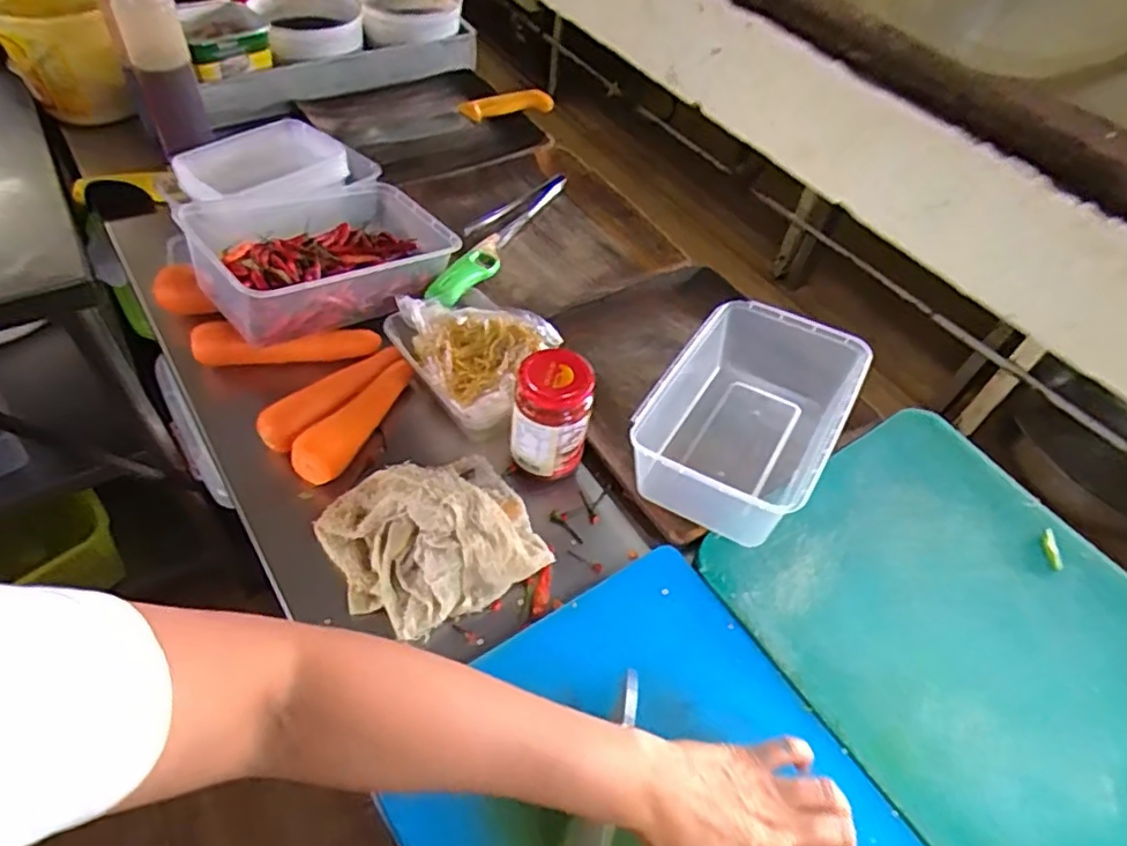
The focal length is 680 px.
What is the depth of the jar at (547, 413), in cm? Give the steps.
Endpoints: (559, 347), (544, 479)
Real size ≈ 12.2 cm
Size in the image = sqrt((559 - 544)^2 + (479 - 347)^2) = 133 px
Distance = focal length * real size / size in the image = 680 * 12.2 / 133 = 62.4 cm
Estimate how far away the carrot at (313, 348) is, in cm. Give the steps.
Endpoints: (189, 343), (382, 343)
Real size ≈ 20.1 cm
Size in the image = 382 - 189 = 193 px
Distance = focal length * real size / size in the image = 680 * 20.1 / 193 = 70.8 cm
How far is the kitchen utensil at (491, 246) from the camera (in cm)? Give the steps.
Endpoints: (558, 174), (451, 307)
Real size ≈ 21.0 cm
Size in the image = sqrt((558 - 451)^2 + (307 - 174)^2) = 171 px
Distance = focal length * real size / size in the image = 680 * 21.0 / 171 = 83.5 cm
